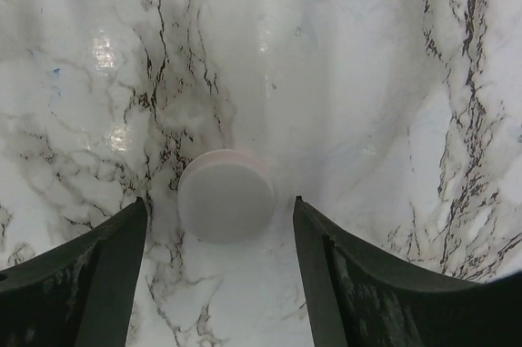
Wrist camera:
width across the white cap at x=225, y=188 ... 0.037 m
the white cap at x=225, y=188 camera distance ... 0.141 m
